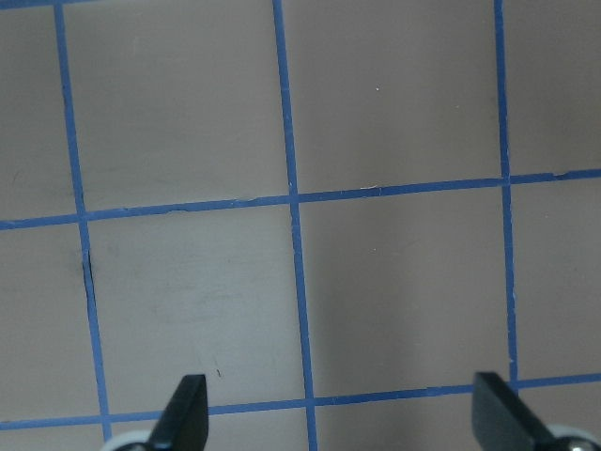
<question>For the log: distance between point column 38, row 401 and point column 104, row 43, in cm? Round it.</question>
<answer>42</answer>
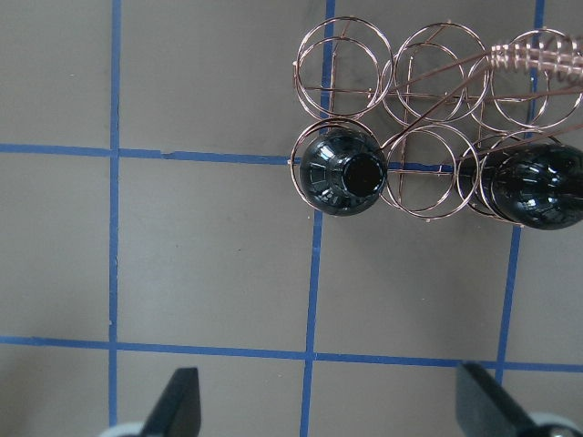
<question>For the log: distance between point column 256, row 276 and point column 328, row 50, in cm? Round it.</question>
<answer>28</answer>
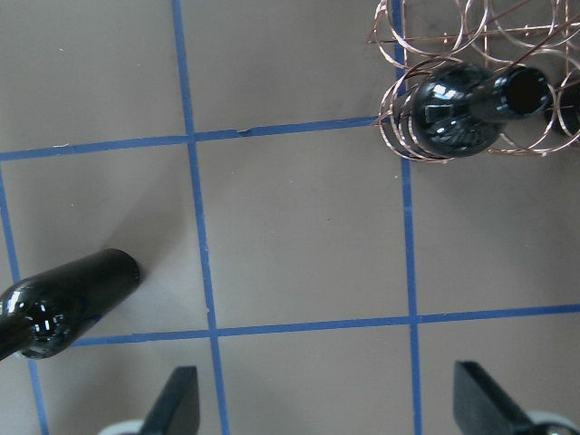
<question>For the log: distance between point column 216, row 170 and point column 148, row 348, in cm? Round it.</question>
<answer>24</answer>
